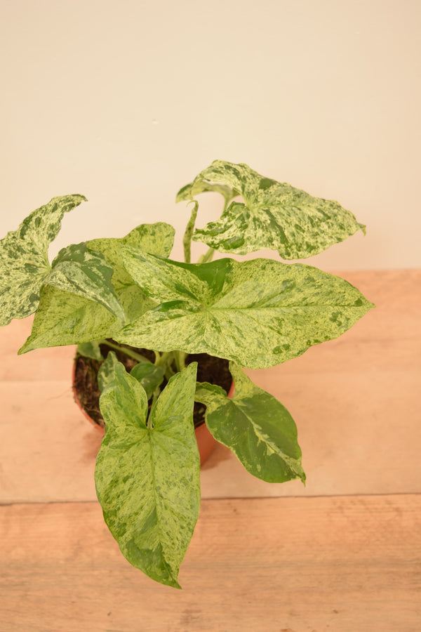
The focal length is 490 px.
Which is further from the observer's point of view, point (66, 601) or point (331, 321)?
point (66, 601)

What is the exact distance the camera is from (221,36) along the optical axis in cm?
69

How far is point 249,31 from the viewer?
2.24ft

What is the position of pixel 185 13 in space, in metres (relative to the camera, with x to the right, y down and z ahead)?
(-0.03, -0.41, 0.67)

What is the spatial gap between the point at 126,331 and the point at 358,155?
0.58m

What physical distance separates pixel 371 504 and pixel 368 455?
7 cm

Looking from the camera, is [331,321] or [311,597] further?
[311,597]

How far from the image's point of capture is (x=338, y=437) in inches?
30.4

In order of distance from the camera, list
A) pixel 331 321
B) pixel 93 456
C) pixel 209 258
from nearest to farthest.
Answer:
pixel 331 321
pixel 209 258
pixel 93 456

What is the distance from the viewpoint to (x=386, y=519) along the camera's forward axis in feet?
2.29

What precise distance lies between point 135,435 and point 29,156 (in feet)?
1.84

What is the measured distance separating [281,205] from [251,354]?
17 centimetres

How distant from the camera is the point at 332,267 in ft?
3.17

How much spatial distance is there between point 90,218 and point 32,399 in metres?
0.33

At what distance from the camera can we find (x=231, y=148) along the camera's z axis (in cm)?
80

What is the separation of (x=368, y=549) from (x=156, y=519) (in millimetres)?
369

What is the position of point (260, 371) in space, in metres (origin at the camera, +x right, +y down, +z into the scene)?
(0.09, 0.09, 0.84)

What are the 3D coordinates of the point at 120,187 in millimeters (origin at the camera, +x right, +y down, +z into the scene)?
(-156, -221, 851)

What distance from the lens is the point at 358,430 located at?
78 centimetres

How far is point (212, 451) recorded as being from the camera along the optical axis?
76 cm

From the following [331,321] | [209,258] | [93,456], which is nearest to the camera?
[331,321]

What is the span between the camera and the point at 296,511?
2.33ft

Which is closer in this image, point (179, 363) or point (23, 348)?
point (23, 348)
